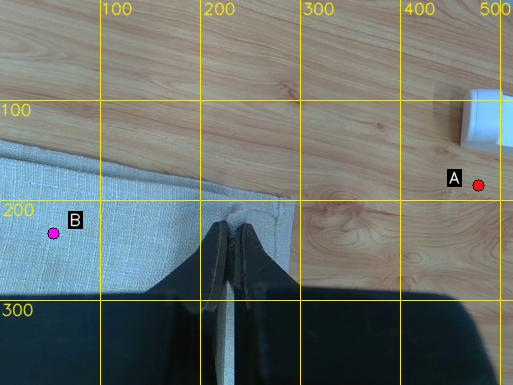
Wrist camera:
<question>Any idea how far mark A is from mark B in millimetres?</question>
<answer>242 millimeters</answer>
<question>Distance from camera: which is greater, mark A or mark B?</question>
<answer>mark A</answer>
